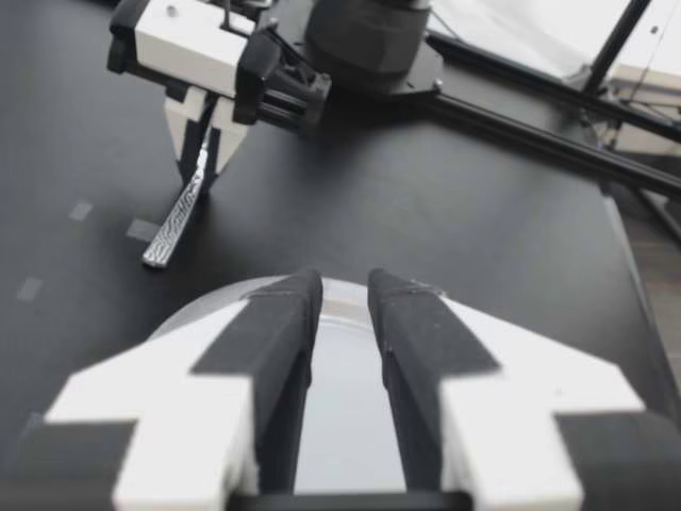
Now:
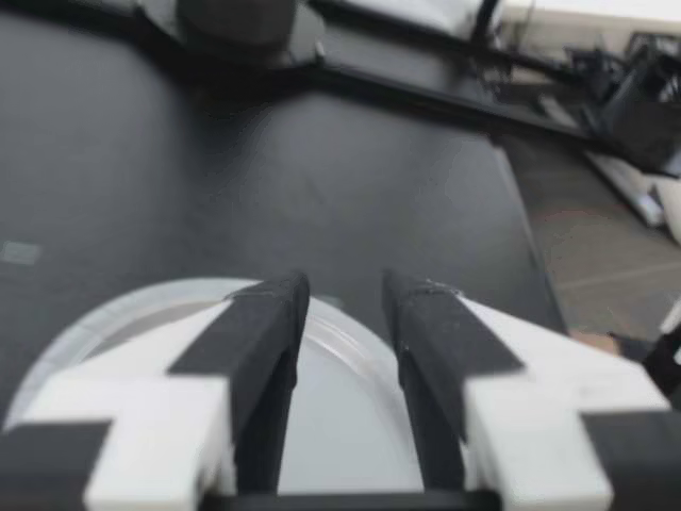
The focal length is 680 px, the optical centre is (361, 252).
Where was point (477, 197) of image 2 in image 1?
[583, 238]
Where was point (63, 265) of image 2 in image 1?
[180, 247]
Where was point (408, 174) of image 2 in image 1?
[515, 207]
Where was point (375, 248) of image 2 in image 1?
[479, 273]
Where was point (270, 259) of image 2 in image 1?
[376, 269]
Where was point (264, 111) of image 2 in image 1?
[378, 132]
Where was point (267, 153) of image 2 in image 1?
[379, 171]
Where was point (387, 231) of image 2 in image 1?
[492, 259]
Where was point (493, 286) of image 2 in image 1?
[597, 327]
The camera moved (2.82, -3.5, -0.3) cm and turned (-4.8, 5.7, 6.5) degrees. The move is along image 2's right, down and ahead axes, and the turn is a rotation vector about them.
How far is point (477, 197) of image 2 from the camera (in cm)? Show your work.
Match in image 1: (583, 238)
Lens distortion: small
Without the rotation = (583, 238) rotated by (4.8, -5.7, -6.5) degrees = (505, 161)
Shift in y = 161 - 197 = -36 px
Pixels from centre = 161 - 252 = -91 px
Depth = (focal length * move down - pixels from centre * move ahead) / shift = (680 * (-3.5) - (-91) * (-0.3)) / (-36) = (-2380 - 27.3) / (-36) = -2407.3 / (-36) = 66.9 cm
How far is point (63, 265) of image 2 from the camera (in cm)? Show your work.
Match in image 1: (180, 247)
Lens distortion: small
Without the rotation = (180, 247) rotated by (4.8, -5.7, -6.5) degrees = (102, 214)
Shift in y = 214 - 265 = -51 px
Pixels from centre = 214 - 252 = -38 px
Depth = (focal length * move down - pixels from centre * move ahead) / shift = (680 * (-3.5) - (-38) * (-0.3)) / (-51) = (-2380 - 11.4) / (-51) = -2391.4 / (-51) = 46.9 cm
